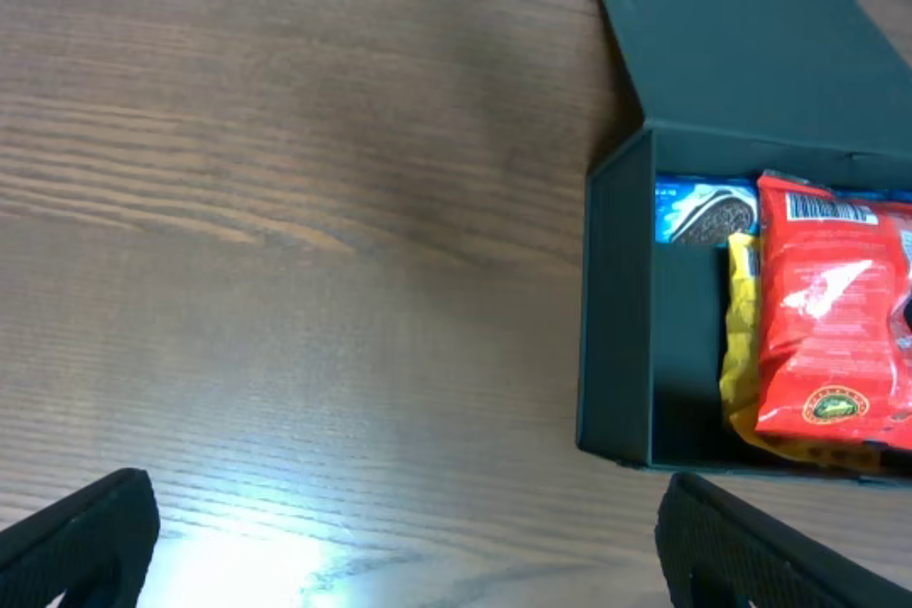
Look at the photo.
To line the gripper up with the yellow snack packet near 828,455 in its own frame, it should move 24.9 cm to the right and 14.5 cm down.
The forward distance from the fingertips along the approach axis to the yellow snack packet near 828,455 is 17.6 cm.
